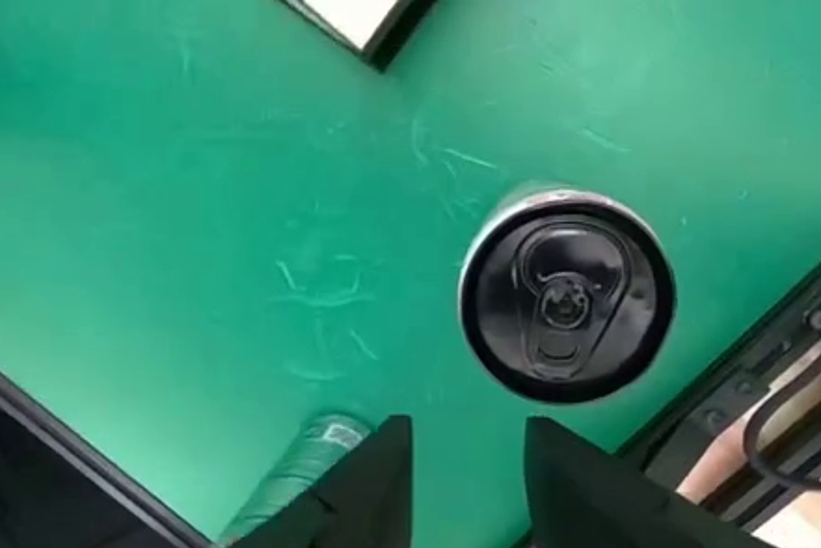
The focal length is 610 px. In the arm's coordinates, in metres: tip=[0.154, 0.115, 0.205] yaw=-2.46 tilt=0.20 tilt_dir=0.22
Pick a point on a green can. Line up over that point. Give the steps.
Green can: at (330, 435)
Spot straight below the gripper: (493, 351)
Error right in the image ~ -0.090 m
Error up in the image ~ -0.088 m
Image right, in the arm's axes = (cos(yaw), sin(yaw)) = (cos(-2.46), sin(-2.46)) = (-0.777, -0.630)
Image up, in the arm's axes = (-sin(yaw), cos(yaw)) = (0.630, -0.777)
Move = error right * image right + error up * image up = -0.090 * (-0.777, -0.630) + (-0.088) * (0.630, -0.777) = (0.014, 0.125) m
Goal = tip + move = (0.154, 0.115) + (0.014, 0.125) = (0.168, 0.240) m
Distance to move = sqrt(0.014**2 + 0.125**2) = 0.126 m
Lined up to begin with (within 0.02 m)? 0.126 >= 0.02, so no
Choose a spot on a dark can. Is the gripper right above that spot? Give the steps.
Dark can: at (566, 287)
Spot straight below the gripper: (493, 351)
Error right in the image ~ 0.019 m
Error up in the image ~ 0.018 m
Image right, in the arm's axes = (cos(yaw), sin(yaw)) = (cos(-2.46), sin(-2.46)) = (-0.777, -0.630)
Image up, in the arm's axes = (-sin(yaw), cos(yaw)) = (0.630, -0.777)
Move = error right * image right + error up * image up = 0.019 * (-0.777, -0.630) + 0.018 * (0.630, -0.777) = (-0.003, -0.026) m
Goal = tip + move = (0.154, 0.115) + (-0.003, -0.026) = (0.151, 0.089) m
Distance to move = sqrt((-0.003)**2 + (-0.026)**2) = 0.026 m
Lined up (within 0.02 m)? 0.026 >= 0.02, so no
